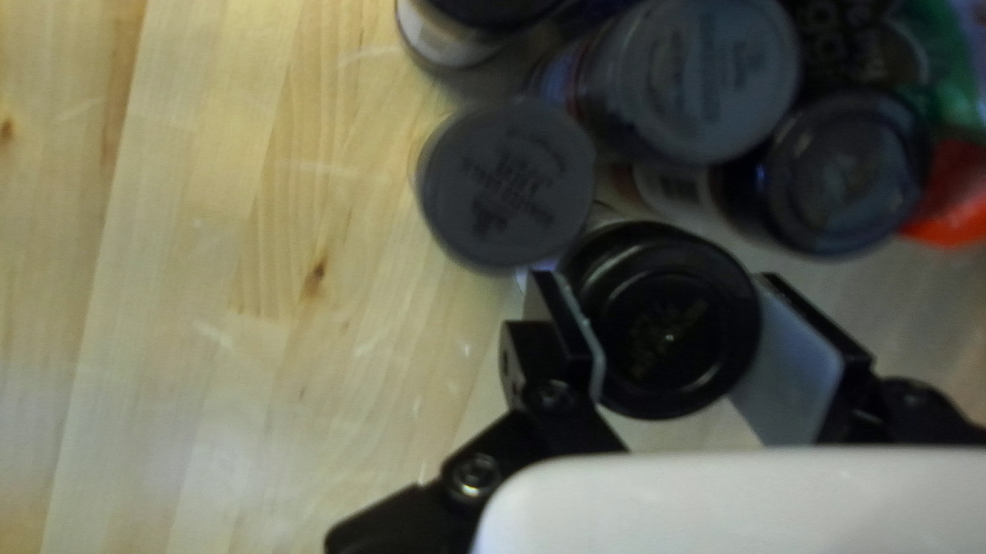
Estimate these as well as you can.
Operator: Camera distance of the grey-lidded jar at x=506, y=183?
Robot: Around 15.2 cm.
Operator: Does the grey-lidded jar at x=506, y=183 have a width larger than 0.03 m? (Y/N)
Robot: Y
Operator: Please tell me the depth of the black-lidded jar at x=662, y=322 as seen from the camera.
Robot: About 15.4 cm.
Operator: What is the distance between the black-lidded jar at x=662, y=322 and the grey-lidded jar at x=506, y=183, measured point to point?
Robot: Approximately 5.0 cm.
